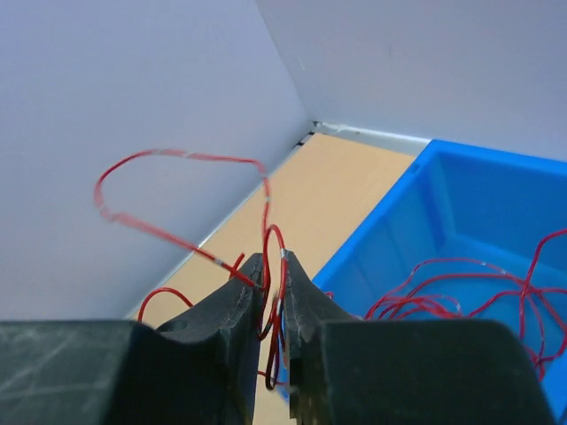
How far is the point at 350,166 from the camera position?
51.0cm

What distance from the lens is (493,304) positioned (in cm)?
29.7

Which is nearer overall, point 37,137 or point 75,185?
point 37,137

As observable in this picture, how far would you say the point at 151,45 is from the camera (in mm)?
457

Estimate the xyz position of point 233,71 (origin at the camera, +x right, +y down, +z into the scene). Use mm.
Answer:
(-80, -222, 539)

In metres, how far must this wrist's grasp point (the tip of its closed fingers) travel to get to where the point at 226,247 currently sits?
0.376

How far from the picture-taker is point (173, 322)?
77mm

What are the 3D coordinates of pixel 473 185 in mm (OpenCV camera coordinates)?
(161, -25, 297)

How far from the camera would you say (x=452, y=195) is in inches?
12.68

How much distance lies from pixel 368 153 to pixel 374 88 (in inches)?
3.59

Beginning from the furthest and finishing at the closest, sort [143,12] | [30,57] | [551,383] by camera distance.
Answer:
1. [143,12]
2. [30,57]
3. [551,383]

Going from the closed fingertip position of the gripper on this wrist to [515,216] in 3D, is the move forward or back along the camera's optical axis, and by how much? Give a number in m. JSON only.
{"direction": "forward", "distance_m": 0.137}

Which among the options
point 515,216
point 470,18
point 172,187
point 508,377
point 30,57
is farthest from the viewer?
point 172,187

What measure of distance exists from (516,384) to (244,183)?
599mm

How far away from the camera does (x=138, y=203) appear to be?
0.515m

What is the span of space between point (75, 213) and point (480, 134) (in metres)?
0.528

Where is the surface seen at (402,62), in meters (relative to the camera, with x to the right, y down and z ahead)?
(0.142, -0.185, 0.421)

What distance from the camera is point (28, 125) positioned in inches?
15.98

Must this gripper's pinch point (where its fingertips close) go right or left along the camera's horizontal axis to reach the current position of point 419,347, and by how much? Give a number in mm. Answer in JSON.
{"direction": "right", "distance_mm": 18}

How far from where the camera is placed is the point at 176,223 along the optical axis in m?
0.562

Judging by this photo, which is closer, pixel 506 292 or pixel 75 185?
pixel 506 292

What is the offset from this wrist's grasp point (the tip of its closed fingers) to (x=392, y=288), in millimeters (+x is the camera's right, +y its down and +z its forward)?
(104, 48, 174)

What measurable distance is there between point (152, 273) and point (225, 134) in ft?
0.829

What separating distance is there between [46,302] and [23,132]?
0.232 meters

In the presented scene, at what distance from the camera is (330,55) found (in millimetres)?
499

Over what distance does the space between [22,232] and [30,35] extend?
23.2cm
